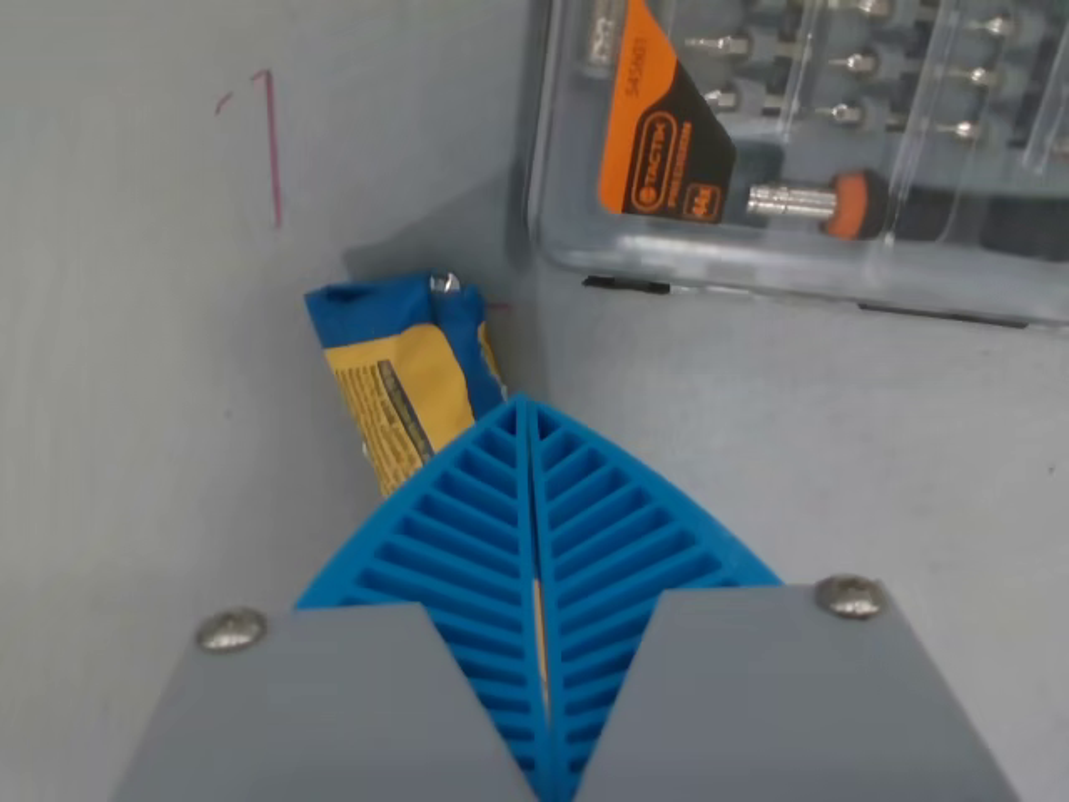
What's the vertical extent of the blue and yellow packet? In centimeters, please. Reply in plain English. As it sits, the blue and yellow packet is 3.3 centimeters tall.
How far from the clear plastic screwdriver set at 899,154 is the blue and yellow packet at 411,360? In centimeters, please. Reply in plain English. From the blue and yellow packet at 411,360 to the clear plastic screwdriver set at 899,154 it is 11.1 centimeters.
